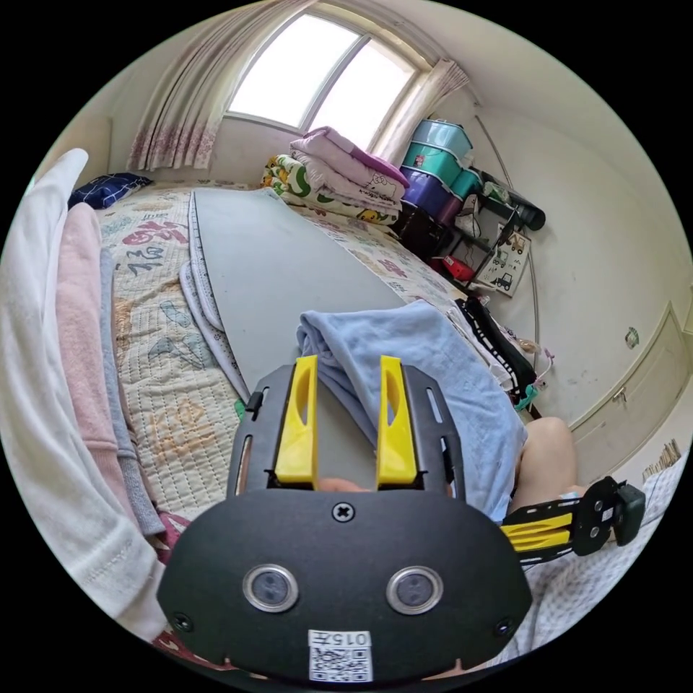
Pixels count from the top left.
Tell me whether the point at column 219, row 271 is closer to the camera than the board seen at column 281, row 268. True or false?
true
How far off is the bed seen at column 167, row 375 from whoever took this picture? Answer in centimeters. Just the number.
19.0
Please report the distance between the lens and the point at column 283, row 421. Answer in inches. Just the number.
3.1
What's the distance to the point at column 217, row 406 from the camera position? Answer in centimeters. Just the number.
20.0
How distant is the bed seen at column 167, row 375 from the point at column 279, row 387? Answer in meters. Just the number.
0.213
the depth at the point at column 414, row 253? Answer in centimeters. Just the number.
195.9
